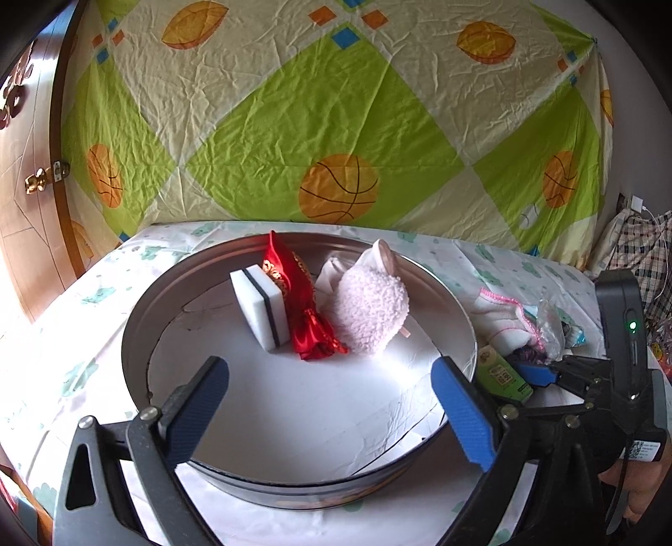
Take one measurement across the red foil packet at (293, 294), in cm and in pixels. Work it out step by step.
Actual span: about 11.6 cm
Edges: (268, 244), (324, 357)
Span in pixels = sqrt((324 - 268)^2 + (357 - 244)^2) = 126 px
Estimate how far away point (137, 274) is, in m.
0.322
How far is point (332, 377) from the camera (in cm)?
20.2
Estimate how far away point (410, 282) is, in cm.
26.1
